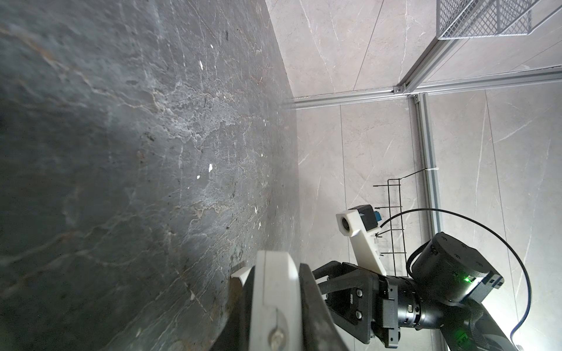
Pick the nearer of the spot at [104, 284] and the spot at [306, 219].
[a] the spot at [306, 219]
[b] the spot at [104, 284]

b

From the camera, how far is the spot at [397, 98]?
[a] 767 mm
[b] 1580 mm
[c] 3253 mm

a

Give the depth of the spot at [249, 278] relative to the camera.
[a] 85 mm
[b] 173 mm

a

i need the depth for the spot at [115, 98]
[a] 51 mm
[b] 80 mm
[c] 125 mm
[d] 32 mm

b

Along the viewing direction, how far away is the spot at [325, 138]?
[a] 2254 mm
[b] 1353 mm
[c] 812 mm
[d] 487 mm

c

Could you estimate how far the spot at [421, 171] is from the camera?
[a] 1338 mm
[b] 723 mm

b

